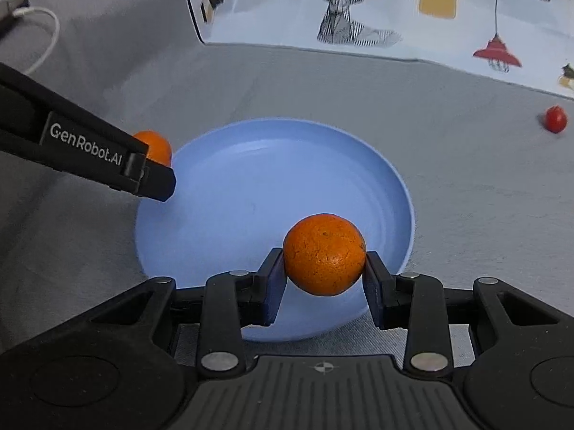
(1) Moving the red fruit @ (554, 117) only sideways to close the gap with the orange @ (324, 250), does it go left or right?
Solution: left
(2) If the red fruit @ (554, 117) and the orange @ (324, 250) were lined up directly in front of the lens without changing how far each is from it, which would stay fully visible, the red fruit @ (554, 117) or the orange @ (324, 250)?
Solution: the orange
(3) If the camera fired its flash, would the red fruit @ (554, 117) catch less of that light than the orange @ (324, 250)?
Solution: yes
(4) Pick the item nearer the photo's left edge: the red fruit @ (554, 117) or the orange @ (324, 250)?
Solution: the orange
